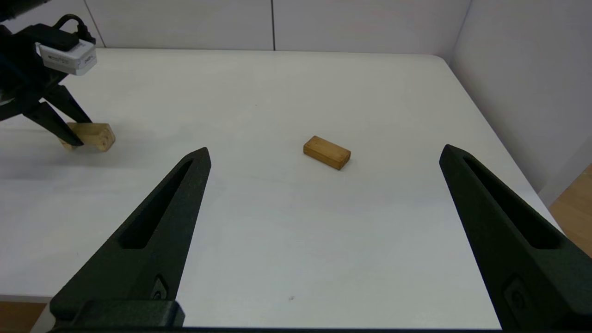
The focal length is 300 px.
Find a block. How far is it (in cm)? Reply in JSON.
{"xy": [323, 151], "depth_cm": 40.1}
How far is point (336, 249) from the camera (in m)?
0.312
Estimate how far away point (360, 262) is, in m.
0.301
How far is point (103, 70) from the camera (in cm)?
61.1
